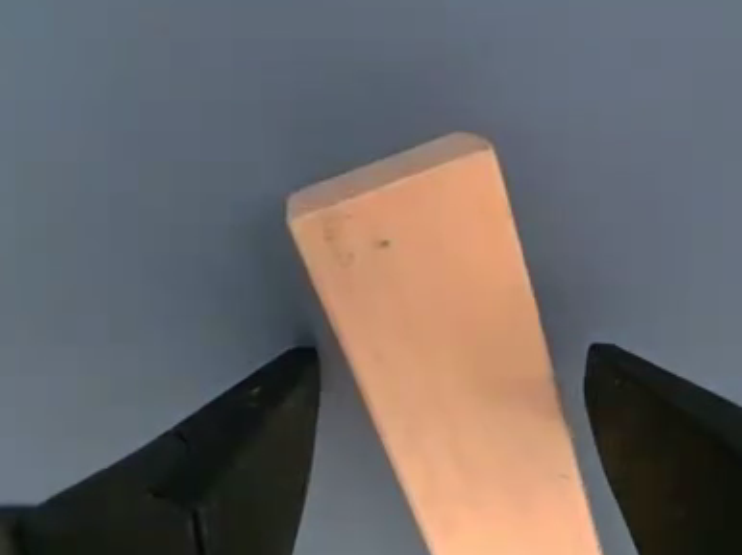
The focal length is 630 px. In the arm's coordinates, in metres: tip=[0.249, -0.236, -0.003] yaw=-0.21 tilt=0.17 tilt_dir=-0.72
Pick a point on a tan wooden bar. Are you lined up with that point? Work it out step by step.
Tan wooden bar: at (431, 367)
Where the gripper would land: (447, 375)
Gap right in the image ≈ -0.007 m
Gap up in the image ≈ 0.016 m
Image right, in the arm's axes = (cos(yaw), sin(yaw)) = (cos(-0.21), sin(-0.21)) = (0.978, -0.208)
Image up, in the arm's axes = (-sin(yaw), cos(yaw)) = (0.208, 0.978)
Move = gap right × image right + gap up × image up = -0.007 × (0.978, -0.208) + 0.016 × (0.208, 0.978) = (-0.004, 0.017) m
Target = tip + move = (0.249, -0.236) + (-0.004, 0.017) = (0.245, -0.219) m
Length of the move = √((-0.004)² + 0.017²) = 0.017 m
Lined up (within 0.02 m)? 0.017 < 0.02, so yes
